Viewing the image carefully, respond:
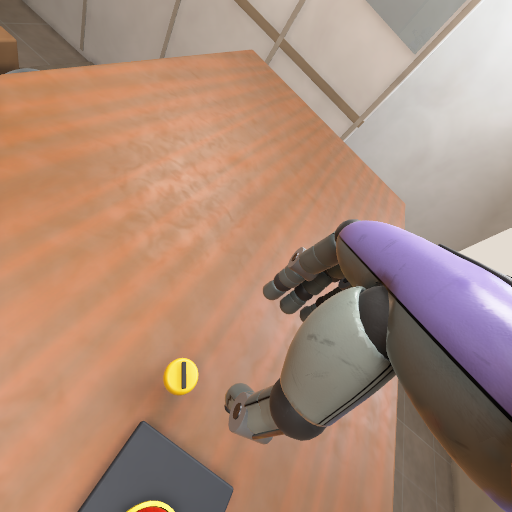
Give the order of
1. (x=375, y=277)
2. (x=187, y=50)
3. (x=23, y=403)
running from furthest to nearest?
(x=187, y=50), (x=23, y=403), (x=375, y=277)

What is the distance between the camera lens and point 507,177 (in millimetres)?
1857

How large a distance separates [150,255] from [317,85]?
55.58 inches

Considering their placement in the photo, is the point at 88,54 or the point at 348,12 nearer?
the point at 348,12

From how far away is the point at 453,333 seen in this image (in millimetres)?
55

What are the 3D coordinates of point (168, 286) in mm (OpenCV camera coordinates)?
(-119, 41, 365)

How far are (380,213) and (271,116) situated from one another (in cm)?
46.6

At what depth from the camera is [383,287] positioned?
8.1 cm

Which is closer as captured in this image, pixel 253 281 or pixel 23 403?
pixel 23 403

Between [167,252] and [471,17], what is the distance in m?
2.195

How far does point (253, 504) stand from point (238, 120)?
0.728m

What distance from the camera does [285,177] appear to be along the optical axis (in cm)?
67.0

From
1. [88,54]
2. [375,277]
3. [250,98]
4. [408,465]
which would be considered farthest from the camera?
[88,54]

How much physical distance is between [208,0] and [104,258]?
5.434 feet

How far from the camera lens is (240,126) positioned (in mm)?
671

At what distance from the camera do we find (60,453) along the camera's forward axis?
236 millimetres

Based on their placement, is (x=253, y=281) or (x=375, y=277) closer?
(x=375, y=277)

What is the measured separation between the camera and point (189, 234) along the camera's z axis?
426 millimetres

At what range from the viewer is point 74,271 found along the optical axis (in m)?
0.311

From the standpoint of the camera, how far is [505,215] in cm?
199.3

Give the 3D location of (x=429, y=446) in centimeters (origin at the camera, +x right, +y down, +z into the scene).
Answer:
(119.9, 131.6, 185.6)

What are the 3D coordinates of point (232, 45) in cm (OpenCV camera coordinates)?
(-12.6, -112.6, 143.7)

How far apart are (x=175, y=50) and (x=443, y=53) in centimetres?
161.4
